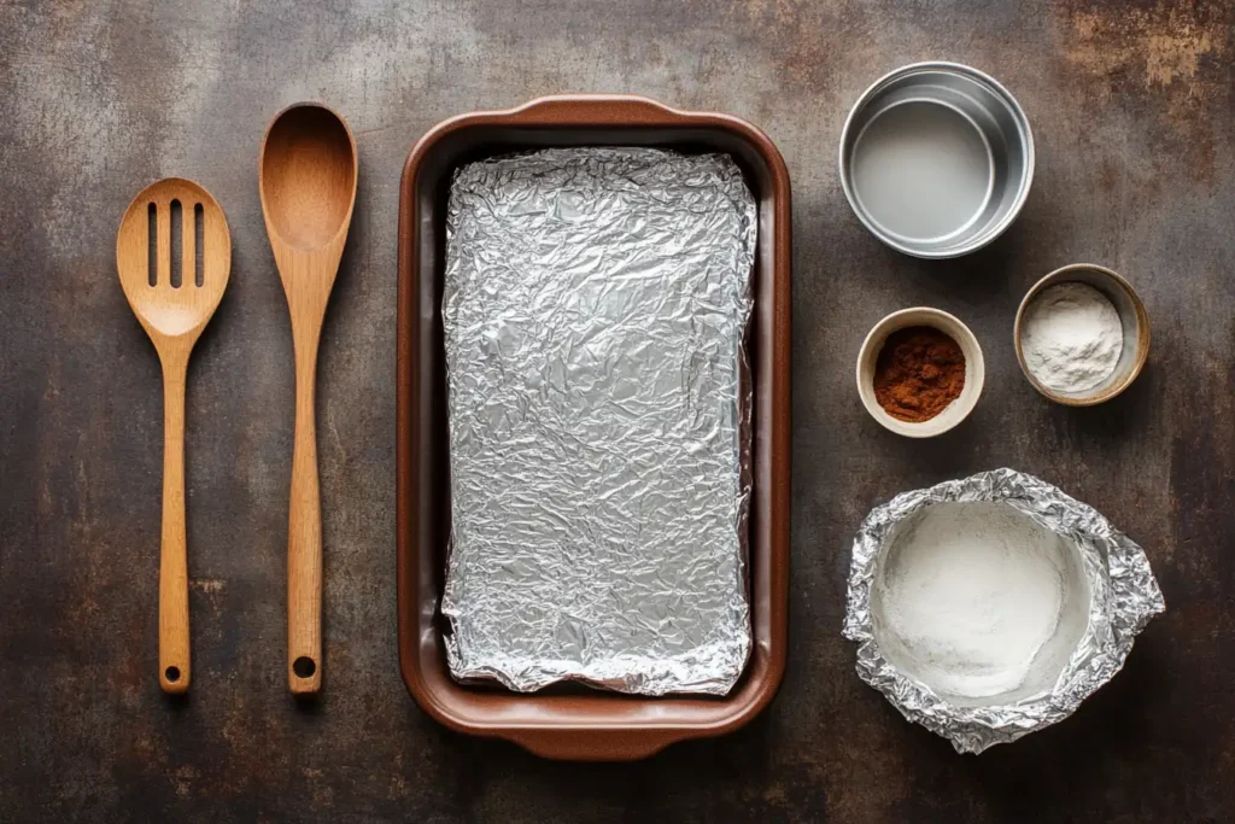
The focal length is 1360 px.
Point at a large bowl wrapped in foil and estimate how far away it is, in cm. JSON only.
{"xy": [1020, 596], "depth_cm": 72.2}
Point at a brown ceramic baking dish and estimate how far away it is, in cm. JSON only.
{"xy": [426, 436], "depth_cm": 69.7}
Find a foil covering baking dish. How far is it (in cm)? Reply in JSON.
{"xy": [597, 419], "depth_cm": 70.7}
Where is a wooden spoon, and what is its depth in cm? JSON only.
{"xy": [308, 280], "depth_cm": 72.4}
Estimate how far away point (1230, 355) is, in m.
0.745
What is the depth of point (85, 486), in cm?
74.3
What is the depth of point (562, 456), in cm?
70.7
